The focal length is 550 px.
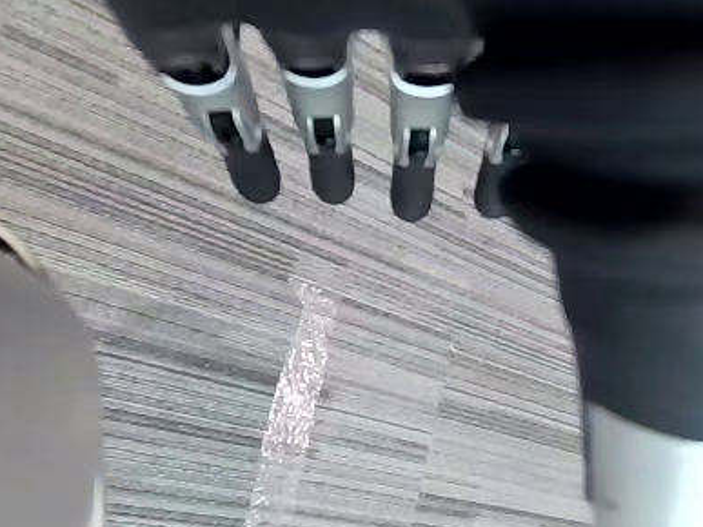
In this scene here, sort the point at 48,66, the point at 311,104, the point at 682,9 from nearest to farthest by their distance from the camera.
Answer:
the point at 682,9 → the point at 311,104 → the point at 48,66

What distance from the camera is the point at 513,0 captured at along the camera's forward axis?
0.246 ft

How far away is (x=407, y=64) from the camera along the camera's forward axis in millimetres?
139

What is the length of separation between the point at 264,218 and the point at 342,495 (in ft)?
1.06

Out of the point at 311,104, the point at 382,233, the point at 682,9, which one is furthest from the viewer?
the point at 382,233

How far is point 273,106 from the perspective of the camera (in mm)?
639

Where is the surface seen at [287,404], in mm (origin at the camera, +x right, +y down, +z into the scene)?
(-71, 157, 597)

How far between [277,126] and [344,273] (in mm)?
177

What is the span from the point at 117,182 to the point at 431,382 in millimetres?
413

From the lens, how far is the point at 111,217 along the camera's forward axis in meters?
0.55

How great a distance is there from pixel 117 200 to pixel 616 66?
543mm

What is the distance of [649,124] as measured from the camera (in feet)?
0.23

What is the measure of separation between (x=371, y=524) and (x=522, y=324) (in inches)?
13.63

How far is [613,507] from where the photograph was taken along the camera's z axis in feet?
0.23

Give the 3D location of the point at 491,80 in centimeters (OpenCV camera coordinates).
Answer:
(2.1, -2.7, 8.4)

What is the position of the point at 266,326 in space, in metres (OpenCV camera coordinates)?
(-0.092, 0.070, 0.598)

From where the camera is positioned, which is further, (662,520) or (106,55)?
(106,55)

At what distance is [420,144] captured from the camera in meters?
0.17

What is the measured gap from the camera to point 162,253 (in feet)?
1.84

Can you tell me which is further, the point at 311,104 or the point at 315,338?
the point at 315,338

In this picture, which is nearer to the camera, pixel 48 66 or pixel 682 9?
pixel 682 9

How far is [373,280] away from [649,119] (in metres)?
0.60

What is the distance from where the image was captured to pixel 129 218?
55.3 cm
